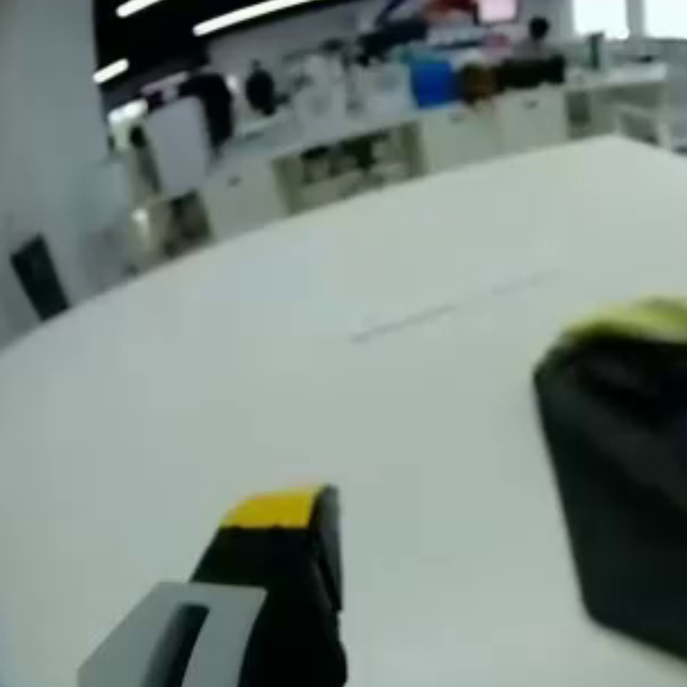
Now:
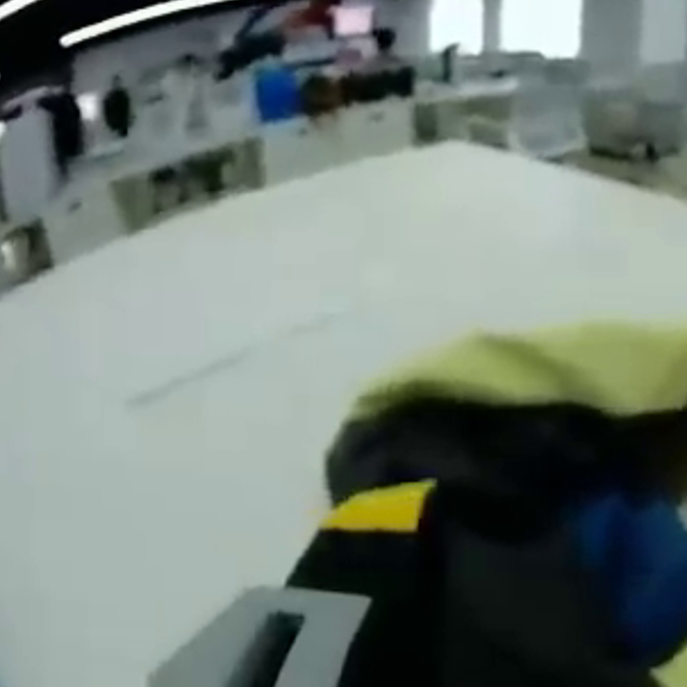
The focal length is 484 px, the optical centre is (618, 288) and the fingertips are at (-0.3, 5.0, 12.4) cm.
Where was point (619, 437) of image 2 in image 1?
out of view
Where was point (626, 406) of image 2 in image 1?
out of view
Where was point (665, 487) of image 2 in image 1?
out of view
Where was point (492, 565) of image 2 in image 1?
[637, 440]
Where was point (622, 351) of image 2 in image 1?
out of view
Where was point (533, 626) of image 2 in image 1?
[656, 472]
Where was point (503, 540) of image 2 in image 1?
[646, 425]
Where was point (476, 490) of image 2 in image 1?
[635, 392]
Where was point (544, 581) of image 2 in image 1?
[667, 448]
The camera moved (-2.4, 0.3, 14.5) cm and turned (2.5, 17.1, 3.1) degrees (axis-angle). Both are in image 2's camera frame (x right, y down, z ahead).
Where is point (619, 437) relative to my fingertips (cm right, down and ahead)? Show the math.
Match in image 1: out of view, so can't triangulate
Depth ≈ 23.2 cm
Right of the camera ≈ 0.0 cm
Down from the camera ≈ 7.4 cm
From the fingertips = (right, down, depth) - fingertips = (0.0, 7.4, 23.2) - (-0.3, 5.0, 12.4) = (0.3, 2.4, 10.8) cm
Between the fingers? no
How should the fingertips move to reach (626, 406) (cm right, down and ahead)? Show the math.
Match in image 1: out of view, so can't triangulate
Depth ≈ 23.6 cm
Right of the camera = (x - centre x) × depth / focal length = (626 - 618) × 23.6 / 484 = 0.4 cm
Down from the camera = (y - centre y) × depth / focal length = (406 - 288) × 23.6 / 484 = 5.8 cm
From the fingertips = (right, down, depth) - fingertips = (0.4, 5.8, 23.6) - (-0.3, 5.0, 12.4) = (0.7, 0.8, 11.2) cm
Between the fingers? no
